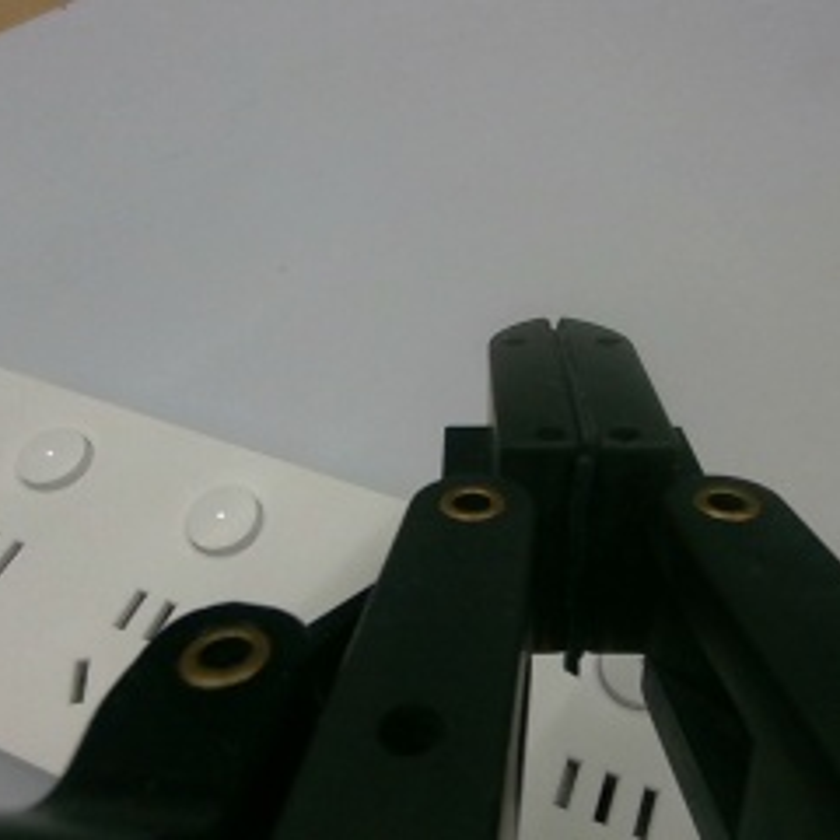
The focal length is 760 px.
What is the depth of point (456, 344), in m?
0.219
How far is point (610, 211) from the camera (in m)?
0.253
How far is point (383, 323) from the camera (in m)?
0.225
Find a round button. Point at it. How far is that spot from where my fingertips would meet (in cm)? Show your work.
Where the fingertips would meet: at (534, 387), depth ≈ 10.8 cm
Round button: at (54, 460), depth ≈ 16.0 cm
Forward = object depth - fingertip depth = 16.0 - 10.8 = 5.2 cm
Right of the fingertips ≈ -9.9 cm
Down from the fingertips ≈ 1.3 cm
Straight-line distance = √(forward² + right² + down²) = √(5.2² + (-9.9)² + 1.3²) = 11.3 cm
